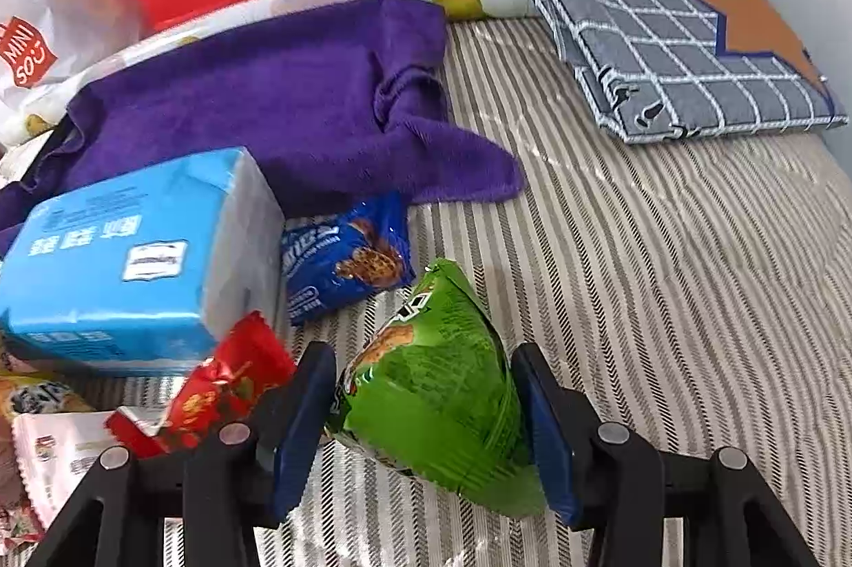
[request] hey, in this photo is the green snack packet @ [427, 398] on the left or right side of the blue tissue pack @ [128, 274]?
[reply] right
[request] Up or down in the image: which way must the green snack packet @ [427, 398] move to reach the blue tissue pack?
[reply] up
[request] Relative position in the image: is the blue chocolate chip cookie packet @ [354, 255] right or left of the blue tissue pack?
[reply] right
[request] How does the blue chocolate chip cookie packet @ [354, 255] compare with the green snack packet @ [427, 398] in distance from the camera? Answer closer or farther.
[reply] farther
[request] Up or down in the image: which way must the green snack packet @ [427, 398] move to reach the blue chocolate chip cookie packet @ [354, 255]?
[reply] up
